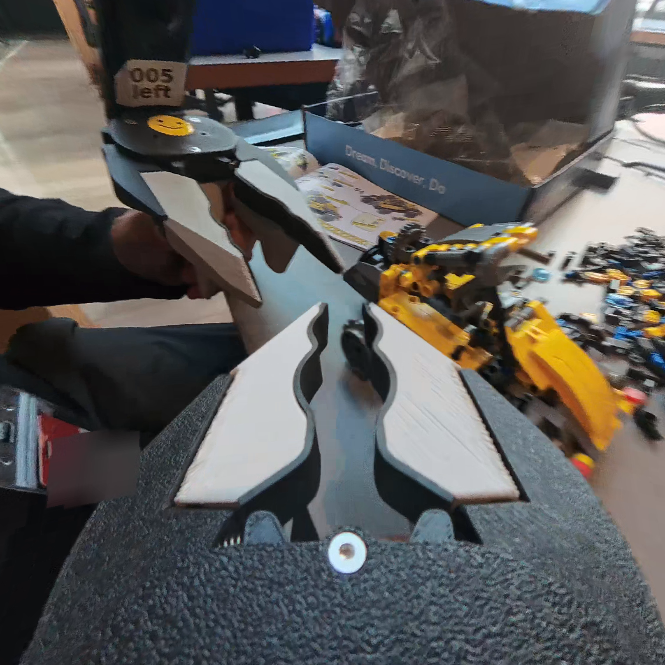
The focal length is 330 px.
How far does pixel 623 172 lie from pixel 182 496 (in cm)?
63.8

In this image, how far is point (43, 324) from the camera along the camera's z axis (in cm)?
40.1

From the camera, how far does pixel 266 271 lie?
301mm

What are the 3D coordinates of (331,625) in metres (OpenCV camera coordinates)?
(0.000, 0.039, 0.043)

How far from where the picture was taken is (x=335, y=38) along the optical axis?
0.732 metres

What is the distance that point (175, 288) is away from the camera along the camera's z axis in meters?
0.278

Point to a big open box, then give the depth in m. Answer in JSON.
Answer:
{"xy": [424, 185], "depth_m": 0.365}

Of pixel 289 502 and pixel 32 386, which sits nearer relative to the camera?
pixel 289 502

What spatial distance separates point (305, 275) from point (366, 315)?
17.9 cm

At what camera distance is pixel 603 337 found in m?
0.230

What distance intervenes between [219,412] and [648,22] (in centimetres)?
283.0

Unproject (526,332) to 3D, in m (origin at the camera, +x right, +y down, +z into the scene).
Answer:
(0.101, 0.000, 0.167)

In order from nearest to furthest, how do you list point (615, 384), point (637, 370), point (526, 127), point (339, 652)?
1. point (339, 652)
2. point (615, 384)
3. point (637, 370)
4. point (526, 127)

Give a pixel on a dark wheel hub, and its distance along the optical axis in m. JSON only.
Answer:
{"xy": [354, 348], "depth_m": 0.206}

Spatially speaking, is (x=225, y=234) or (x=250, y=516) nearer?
(x=250, y=516)

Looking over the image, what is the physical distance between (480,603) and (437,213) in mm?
381

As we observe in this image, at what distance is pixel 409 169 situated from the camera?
368 millimetres

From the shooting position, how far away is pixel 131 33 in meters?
0.180

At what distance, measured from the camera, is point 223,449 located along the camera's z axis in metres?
0.073
